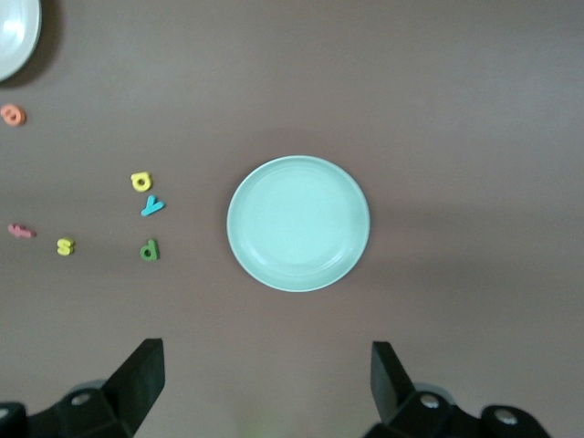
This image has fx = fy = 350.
Question: Compute the depth of the green plate @ (x=298, y=224) in camera coordinates. (Unit: millimetres)
Answer: 515 millimeters.

Question: Compute the depth of point (x=249, y=360) in camera coordinates. (Unit: millimetres)
Answer: 579 millimeters.

Question: Compute the depth of point (x=490, y=179) in camera coordinates. (Unit: millimetres)
Answer: 499 millimeters.

